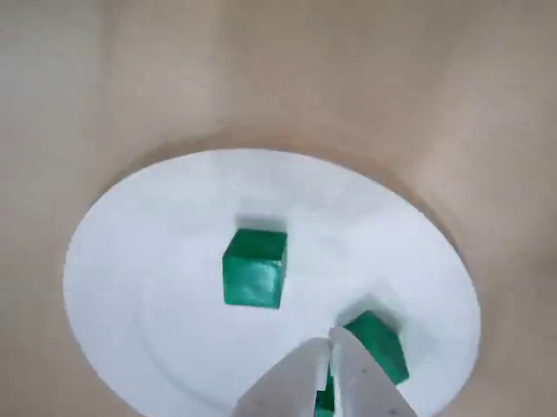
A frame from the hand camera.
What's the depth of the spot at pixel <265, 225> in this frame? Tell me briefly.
About 13.2 cm.
